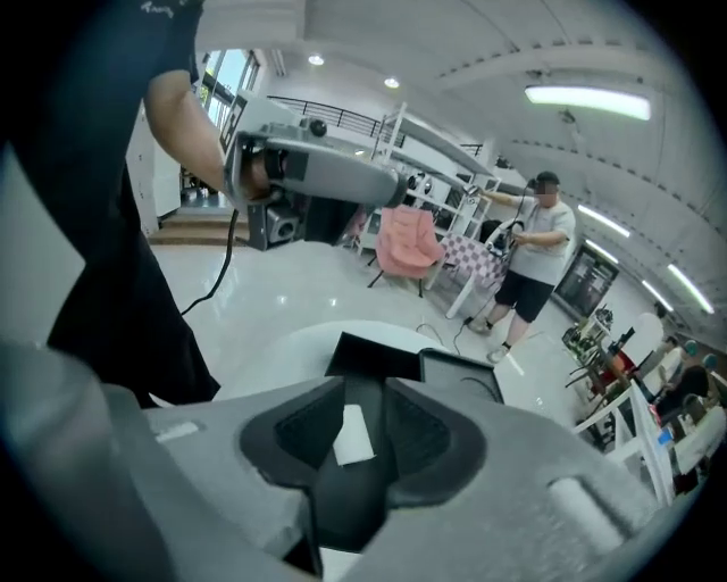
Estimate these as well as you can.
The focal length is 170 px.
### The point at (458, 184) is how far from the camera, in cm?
225.3 cm

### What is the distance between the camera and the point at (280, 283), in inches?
57.1 in

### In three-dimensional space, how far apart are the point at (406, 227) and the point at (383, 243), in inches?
21.9 in

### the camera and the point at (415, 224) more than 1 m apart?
yes

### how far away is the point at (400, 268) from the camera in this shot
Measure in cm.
160.7 cm

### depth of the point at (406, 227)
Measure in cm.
192.5 cm

